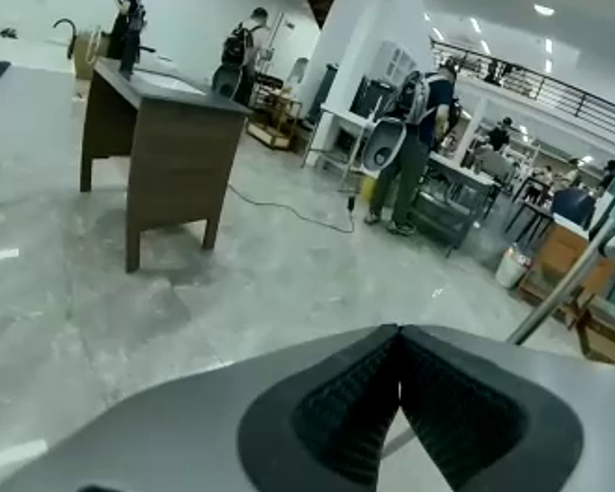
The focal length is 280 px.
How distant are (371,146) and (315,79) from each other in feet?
6.909

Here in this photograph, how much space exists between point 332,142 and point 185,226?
2.314 m

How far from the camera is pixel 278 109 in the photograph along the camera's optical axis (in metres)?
3.634

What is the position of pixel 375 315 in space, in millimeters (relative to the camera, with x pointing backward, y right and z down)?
(-1447, 338, 371)

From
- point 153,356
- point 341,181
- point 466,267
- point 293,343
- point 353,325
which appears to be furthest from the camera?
point 341,181

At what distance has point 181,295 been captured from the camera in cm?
121.5

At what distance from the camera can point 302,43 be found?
4.669m

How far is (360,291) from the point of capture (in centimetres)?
159.4

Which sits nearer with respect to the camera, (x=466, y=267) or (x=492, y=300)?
(x=492, y=300)

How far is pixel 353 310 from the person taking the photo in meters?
1.443

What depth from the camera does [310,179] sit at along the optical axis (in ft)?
9.652

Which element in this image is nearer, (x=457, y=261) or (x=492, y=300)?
(x=492, y=300)

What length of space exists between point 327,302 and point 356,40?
3.007m

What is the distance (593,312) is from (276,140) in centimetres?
382.1

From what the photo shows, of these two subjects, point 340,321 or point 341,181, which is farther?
point 341,181

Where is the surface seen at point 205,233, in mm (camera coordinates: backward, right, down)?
(-1455, -509, -51)

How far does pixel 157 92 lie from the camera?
2.973 ft

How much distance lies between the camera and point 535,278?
1.979 metres

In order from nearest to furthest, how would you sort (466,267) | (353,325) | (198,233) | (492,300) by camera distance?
(353,325) < (198,233) < (492,300) < (466,267)

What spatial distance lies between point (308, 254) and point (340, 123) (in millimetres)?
2105

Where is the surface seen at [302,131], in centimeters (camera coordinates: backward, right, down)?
(-356.7, -11.0, -149.2)

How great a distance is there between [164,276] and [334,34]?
3.706m

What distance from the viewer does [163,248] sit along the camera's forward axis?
1398mm
